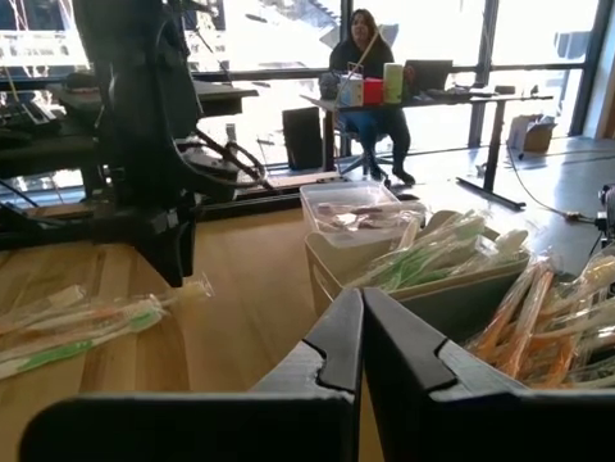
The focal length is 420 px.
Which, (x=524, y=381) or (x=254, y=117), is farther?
(x=254, y=117)

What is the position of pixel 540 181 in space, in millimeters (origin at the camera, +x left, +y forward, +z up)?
(-1958, 3397, 416)

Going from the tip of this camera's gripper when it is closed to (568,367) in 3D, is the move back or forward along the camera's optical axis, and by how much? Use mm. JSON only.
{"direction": "forward", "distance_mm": 171}

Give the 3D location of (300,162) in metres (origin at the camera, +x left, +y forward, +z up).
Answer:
(0.052, 3.346, 0.550)

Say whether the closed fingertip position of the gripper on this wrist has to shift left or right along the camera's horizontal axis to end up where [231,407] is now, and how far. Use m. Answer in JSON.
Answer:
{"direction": "left", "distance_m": 0.022}

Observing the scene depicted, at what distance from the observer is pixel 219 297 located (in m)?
0.480

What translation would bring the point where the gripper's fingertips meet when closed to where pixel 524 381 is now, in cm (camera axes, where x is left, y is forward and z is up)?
(-13.5, 17.1, -8.6)

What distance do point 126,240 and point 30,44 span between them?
3.579 metres

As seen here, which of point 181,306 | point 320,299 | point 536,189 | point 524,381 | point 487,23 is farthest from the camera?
point 487,23

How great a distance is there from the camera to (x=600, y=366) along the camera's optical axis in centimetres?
26.8

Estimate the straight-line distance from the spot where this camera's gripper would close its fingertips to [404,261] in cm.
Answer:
32.7

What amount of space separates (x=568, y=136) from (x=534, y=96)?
249.8 centimetres

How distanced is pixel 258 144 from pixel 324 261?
10.651 ft

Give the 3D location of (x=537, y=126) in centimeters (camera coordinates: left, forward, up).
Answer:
(-224.4, 393.3, 102.0)

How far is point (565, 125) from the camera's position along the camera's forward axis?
456.6 cm

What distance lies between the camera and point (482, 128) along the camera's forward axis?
402.9 centimetres

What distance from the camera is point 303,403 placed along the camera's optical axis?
0.035 m

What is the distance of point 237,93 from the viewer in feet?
3.662

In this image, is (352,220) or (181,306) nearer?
(181,306)

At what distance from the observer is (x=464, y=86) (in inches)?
108.89

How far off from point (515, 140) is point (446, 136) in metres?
0.712

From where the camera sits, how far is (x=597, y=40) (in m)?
4.247

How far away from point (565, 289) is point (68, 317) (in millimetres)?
481

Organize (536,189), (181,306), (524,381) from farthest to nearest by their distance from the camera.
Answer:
(536,189), (181,306), (524,381)

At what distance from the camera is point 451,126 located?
401.0 cm

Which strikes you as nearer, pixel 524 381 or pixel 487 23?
pixel 524 381

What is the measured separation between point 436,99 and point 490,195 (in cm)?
110.3
